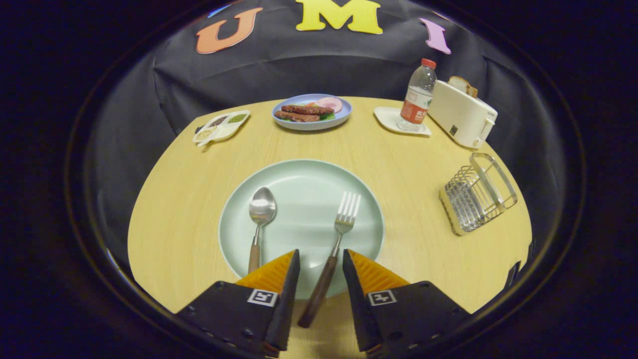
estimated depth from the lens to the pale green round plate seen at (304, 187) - 23.7 centimetres
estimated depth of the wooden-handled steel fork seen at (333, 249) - 16.9 centimetres
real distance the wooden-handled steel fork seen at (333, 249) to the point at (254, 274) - 10.0 centimetres
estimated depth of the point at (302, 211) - 21.3 centimetres
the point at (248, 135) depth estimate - 34.5 centimetres
